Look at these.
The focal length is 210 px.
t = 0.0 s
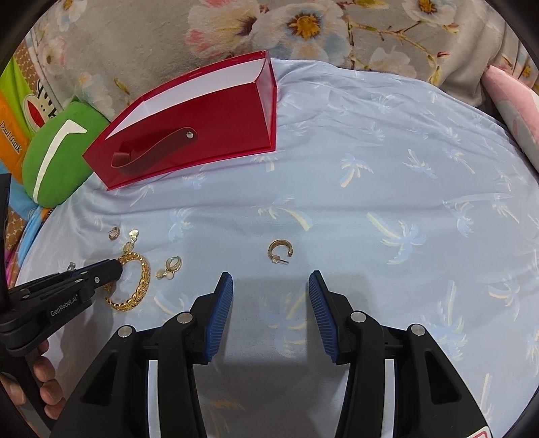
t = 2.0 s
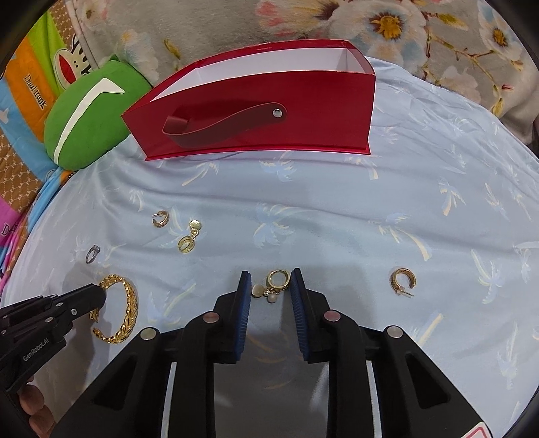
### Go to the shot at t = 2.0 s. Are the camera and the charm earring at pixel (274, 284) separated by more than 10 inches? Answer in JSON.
{"result": false}

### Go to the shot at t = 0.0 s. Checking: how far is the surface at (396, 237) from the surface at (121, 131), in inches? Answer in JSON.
{"result_in": 13.3}

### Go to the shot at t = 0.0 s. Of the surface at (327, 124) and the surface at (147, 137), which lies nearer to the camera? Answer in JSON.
{"result": "surface at (147, 137)"}

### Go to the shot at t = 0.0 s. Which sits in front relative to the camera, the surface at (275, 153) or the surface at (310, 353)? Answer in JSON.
{"result": "surface at (310, 353)"}

